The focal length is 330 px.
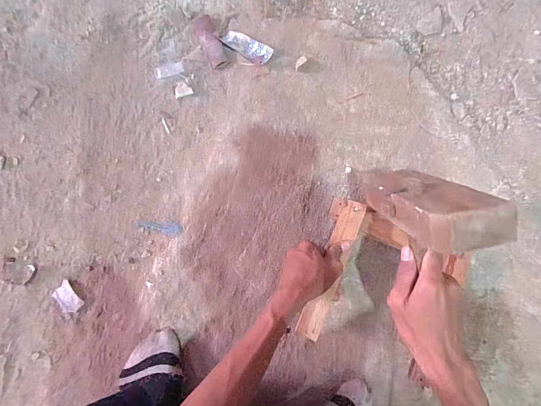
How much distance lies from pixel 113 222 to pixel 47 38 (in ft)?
1.14

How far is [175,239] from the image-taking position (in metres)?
0.54

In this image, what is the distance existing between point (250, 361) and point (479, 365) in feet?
1.35

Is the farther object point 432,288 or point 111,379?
point 111,379

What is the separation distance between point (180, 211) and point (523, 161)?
592 millimetres

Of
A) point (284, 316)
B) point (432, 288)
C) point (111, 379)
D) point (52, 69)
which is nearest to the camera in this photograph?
point (432, 288)

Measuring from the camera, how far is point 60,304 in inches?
20.54

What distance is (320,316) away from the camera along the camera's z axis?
0.49 metres

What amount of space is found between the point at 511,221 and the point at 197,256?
16.34 inches

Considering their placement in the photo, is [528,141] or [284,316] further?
[528,141]

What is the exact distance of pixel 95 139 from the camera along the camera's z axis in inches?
21.96

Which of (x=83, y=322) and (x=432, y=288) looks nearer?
(x=432, y=288)

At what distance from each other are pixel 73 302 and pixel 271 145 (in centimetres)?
40.9

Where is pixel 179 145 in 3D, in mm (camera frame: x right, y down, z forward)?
(-157, -100, 560)

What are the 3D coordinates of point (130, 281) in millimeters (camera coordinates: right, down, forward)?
(-231, 130, 537)

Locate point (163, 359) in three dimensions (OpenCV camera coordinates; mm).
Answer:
(-161, 235, 493)

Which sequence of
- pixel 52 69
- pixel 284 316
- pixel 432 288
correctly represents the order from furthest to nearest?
1. pixel 52 69
2. pixel 284 316
3. pixel 432 288

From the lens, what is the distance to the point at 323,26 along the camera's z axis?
57.4cm

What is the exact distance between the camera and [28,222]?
1.781 feet

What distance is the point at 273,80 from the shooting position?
0.56m

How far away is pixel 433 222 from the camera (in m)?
0.29

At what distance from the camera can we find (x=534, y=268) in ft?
1.80

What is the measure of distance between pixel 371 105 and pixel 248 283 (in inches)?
14.34
